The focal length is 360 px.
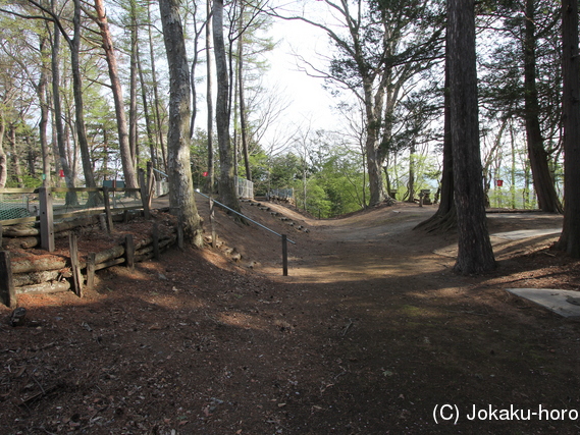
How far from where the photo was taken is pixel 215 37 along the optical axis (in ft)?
41.0

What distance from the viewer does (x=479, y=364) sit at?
3.76 metres

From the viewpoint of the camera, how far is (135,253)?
19.7 feet

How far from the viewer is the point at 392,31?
39.7ft

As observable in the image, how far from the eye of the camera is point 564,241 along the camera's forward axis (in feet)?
24.1

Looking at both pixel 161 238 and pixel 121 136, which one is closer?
pixel 161 238

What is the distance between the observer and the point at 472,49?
7.54m

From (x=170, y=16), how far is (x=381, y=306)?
23.6 feet

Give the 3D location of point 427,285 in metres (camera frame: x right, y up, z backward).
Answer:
(2.73, -1.35, -7.02)

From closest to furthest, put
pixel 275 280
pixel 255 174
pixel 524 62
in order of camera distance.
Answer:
pixel 275 280 < pixel 524 62 < pixel 255 174

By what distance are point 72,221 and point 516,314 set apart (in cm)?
677

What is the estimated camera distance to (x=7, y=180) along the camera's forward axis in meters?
32.6

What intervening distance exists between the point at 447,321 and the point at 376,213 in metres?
18.3

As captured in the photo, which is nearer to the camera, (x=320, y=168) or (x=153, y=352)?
(x=153, y=352)

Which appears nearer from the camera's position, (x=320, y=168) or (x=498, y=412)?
(x=498, y=412)

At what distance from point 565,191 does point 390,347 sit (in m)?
5.78

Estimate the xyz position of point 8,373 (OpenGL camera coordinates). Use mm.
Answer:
(-2258, -1253, -2919)

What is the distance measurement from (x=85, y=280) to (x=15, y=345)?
5.10 ft

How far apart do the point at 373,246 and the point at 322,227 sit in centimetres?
893

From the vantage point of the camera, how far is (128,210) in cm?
742

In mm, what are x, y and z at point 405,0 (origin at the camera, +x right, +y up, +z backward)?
(3448, 6489, -10608)

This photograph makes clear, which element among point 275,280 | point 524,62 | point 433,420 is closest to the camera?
point 433,420

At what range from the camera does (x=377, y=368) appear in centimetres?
381
